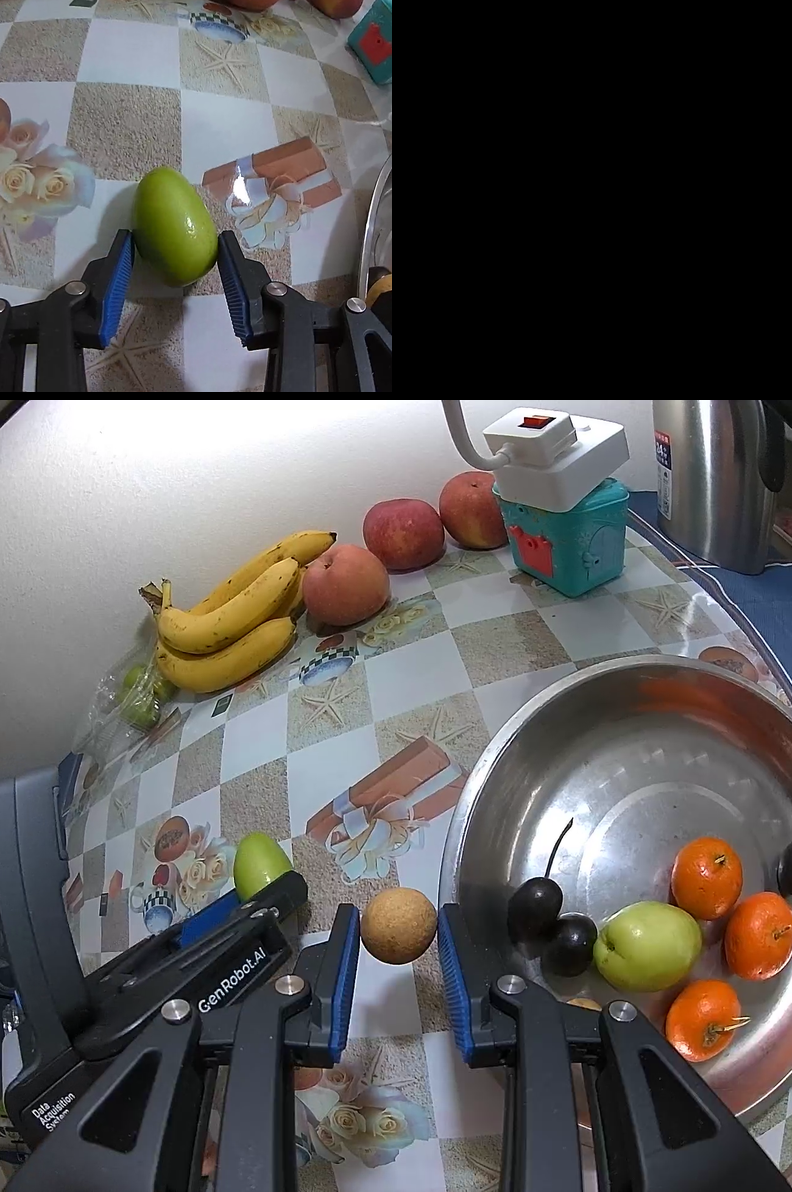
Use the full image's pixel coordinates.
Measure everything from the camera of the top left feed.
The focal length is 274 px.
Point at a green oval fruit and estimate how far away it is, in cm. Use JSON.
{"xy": [173, 225], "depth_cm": 10.8}
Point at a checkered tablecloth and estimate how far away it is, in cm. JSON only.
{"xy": [123, 64], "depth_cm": 17.0}
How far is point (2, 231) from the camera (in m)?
0.123
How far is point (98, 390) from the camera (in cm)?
10.2
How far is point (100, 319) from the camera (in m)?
0.069
